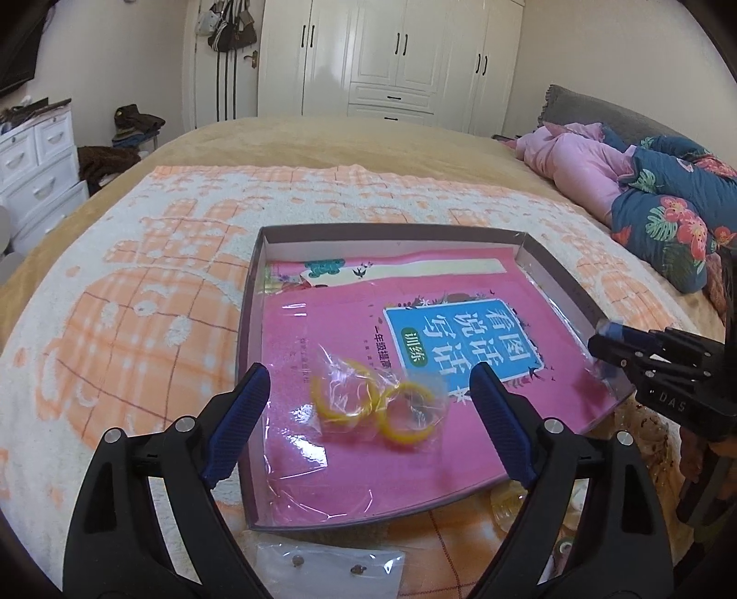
**Question:** Camera-to-surface at (400, 431) range? Answer in a sentence.
**Answer:** Looking through the camera, the surface at (400, 431) is about 14.7 centimeters away.

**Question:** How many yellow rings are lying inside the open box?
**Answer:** There are two yellow rings inside the open box.

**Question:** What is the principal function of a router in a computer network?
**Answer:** A router forwards data packets between different networks.

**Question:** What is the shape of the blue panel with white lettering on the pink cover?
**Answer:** The blue panel is rectangular.

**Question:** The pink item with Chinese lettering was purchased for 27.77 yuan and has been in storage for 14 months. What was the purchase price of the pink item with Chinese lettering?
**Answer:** 27.77 yuan.

**Question:** Who's farther from the camera here, the surface at (428, 237) or the surface at (392, 69)? Answer in a sentence.
**Answer:** Measured from the camera, the farther of the surface at (428, 237) and the surface at (392, 69) is the surface at (392, 69).

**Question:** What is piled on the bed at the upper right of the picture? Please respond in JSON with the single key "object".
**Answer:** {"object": "floral bedding"}

**Question:** How far does the shallow brown cardboard tray @ (560, 281) lie from the point of view of this shot? Answer in a sentence.
**Answer:** Measured from the camera, the shallow brown cardboard tray @ (560, 281) is 26.0 centimeters away.

